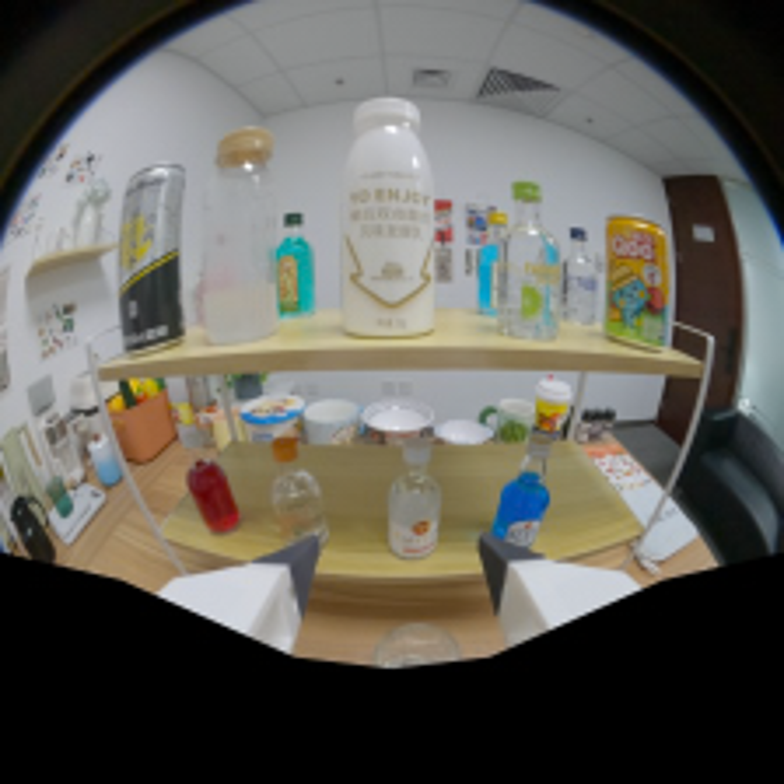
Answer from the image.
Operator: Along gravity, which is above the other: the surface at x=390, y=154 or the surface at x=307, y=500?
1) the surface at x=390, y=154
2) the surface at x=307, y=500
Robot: 1
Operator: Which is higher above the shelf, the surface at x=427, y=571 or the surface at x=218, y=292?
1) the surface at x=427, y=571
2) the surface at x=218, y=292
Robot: 2
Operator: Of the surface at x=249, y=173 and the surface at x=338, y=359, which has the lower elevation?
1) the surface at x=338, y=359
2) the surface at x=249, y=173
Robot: 1
